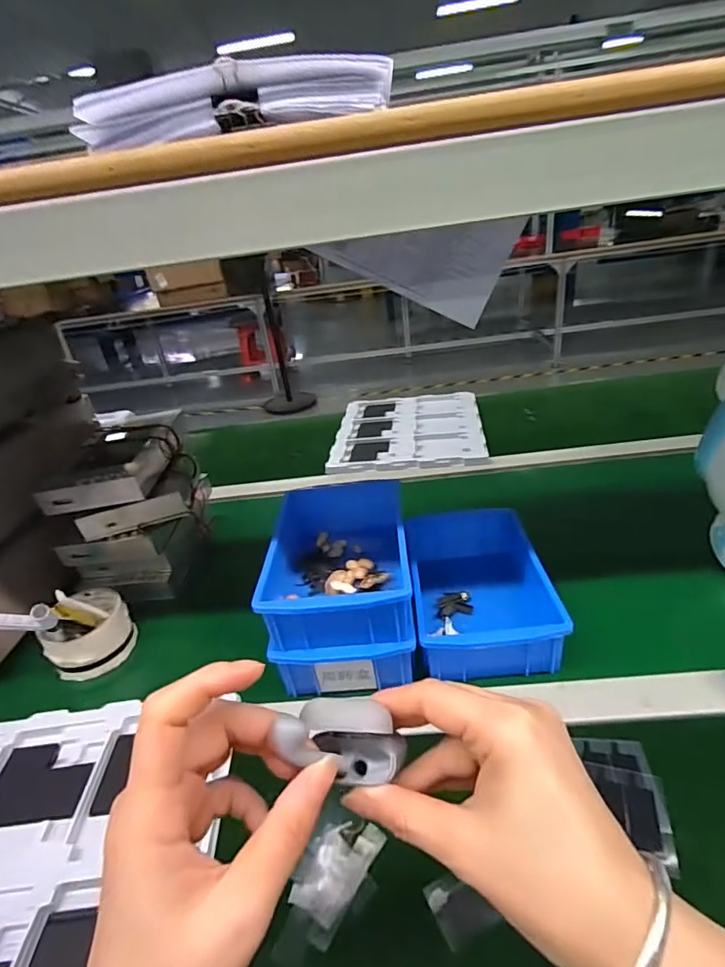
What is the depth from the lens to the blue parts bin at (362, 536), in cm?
50.9
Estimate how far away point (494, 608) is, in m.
0.501
